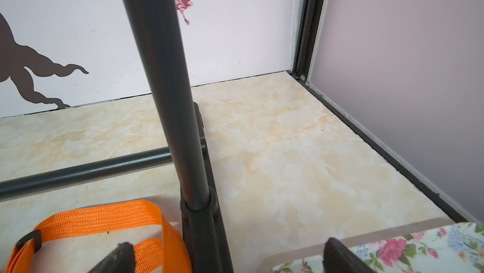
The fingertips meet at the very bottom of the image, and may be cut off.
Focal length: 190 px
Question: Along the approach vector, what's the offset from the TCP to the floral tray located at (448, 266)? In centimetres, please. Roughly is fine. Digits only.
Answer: 4

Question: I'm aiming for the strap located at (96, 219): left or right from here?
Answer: left

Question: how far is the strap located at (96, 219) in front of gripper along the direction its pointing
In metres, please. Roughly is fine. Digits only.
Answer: 0.08

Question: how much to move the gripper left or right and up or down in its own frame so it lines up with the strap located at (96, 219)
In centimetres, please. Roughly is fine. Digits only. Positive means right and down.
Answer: (-14, 7)

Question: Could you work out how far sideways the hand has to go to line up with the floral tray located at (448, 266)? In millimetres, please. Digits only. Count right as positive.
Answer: 179

